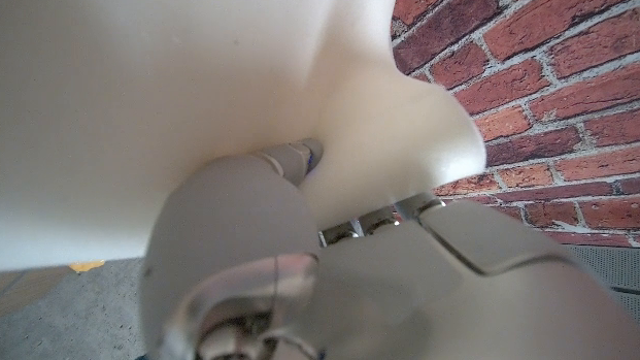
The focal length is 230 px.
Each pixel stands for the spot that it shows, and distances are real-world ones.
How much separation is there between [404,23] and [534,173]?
0.391 metres

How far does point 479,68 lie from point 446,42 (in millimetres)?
69

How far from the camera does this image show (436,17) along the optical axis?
382 mm

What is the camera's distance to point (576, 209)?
1.651 ft

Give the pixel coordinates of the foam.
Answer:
(195,96)

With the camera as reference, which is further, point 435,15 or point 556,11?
point 435,15

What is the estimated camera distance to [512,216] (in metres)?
0.609

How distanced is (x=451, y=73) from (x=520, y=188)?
307 millimetres

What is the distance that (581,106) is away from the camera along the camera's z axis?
36.9 centimetres

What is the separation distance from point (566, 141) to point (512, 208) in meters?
0.227

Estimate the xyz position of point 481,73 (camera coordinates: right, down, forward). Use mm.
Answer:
(278, -168, 406)

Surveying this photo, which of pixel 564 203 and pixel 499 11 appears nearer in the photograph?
pixel 499 11

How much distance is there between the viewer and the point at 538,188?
0.511 metres

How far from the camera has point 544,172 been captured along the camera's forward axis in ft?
1.570

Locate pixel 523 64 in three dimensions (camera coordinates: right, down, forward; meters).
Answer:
(0.313, -0.164, 0.368)

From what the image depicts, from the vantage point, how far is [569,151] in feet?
1.389

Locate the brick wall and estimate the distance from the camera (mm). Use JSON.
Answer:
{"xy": [565, 86], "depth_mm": 360}

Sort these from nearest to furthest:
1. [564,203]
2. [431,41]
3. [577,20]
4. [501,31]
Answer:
[577,20] → [501,31] → [431,41] → [564,203]

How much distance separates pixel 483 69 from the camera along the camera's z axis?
401 millimetres
